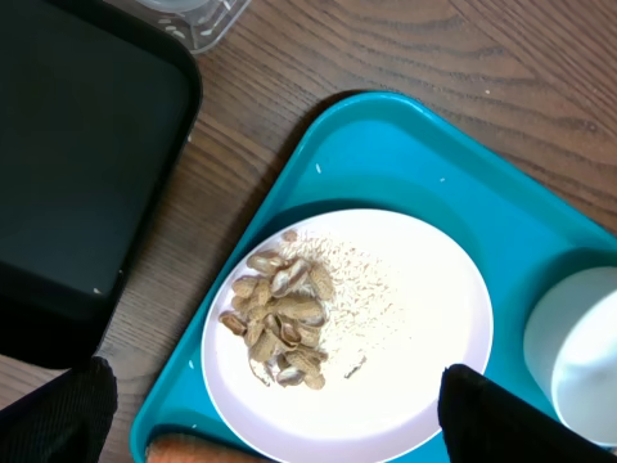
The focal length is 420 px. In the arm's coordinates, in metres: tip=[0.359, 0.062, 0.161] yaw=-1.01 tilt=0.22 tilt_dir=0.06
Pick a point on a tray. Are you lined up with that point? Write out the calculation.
Tray: at (384, 158)
Where the gripper would land: (249, 222)
Gap right in the picture ~ 0.081 m
Gap up in the picture ~ 0.035 m
Picture right, in the arm's axes = (cos(yaw), sin(yaw)) = (cos(-1.01), sin(-1.01)) = (0.532, -0.847)
Picture up, in the arm's axes = (-sin(yaw), cos(yaw)) = (0.847, 0.532)
Move = gap right * picture right + gap up * picture up = 0.081 * (0.532, -0.847) + 0.035 * (0.847, 0.532) = (0.073, -0.050) m
Goal = tip + move = (0.359, 0.062) + (0.073, -0.050) = (0.432, 0.012) m
Distance to move = sqrt(0.073**2 + (-0.050)**2) = 0.088 m
Lined up (within 0.02 m)? 0.088 >= 0.02, so no
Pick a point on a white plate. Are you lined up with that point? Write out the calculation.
White plate: at (361, 419)
Where the gripper would land: (249, 222)
Gap right in the picture ~ 0.079 m
Gap up in the picture ~ -0.149 m
Picture right, in the arm's axes = (cos(yaw), sin(yaw)) = (cos(-1.01), sin(-1.01)) = (0.532, -0.847)
Picture up, in the arm's axes = (-sin(yaw), cos(yaw)) = (0.847, 0.532)
Move = gap right * picture right + gap up * picture up = 0.079 * (0.532, -0.847) + (-0.149) * (0.847, 0.532) = (-0.084, -0.146) m
Goal = tip + move = (0.359, 0.062) + (-0.084, -0.146) = (0.275, -0.084) m
Distance to move = sqrt((-0.084)**2 + (-0.146)**2) = 0.168 m
Lined up (within 0.02 m)? 0.168 >= 0.02, so no
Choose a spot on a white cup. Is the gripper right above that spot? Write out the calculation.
White cup: at (607, 327)
Where the gripper would land: (249, 222)
Gap right in the picture ~ 0.255 m
Gap up in the picture ~ -0.083 m
Picture right, in the arm's axes = (cos(yaw), sin(yaw)) = (cos(-1.01), sin(-1.01)) = (0.532, -0.847)
Picture up, in the arm's axes = (-sin(yaw), cos(yaw)) = (0.847, 0.532)
Move = gap right * picture right + gap up * picture up = 0.255 * (0.532, -0.847) + (-0.083) * (0.847, 0.532) = (0.065, -0.260) m
Goal = tip + move = (0.359, 0.062) + (0.065, -0.260) = (0.424, -0.198) m
Distance to move = sqrt(0.065**2 + (-0.260)**2) = 0.268 m
Lined up (within 0.02 m)? 0.268 >= 0.02, so no
